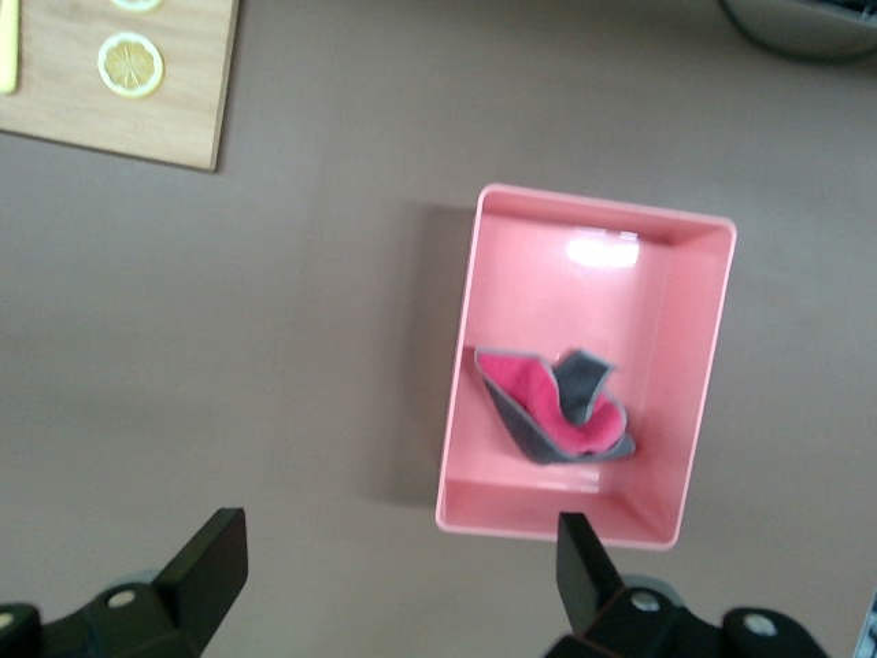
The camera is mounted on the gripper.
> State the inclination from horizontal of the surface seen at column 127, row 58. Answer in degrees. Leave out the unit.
1
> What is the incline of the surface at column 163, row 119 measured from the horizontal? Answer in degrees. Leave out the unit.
3
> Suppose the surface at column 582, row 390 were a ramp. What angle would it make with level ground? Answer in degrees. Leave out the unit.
11
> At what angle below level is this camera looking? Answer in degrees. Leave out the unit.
83
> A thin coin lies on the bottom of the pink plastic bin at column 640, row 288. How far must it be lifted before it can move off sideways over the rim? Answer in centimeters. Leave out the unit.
9.7
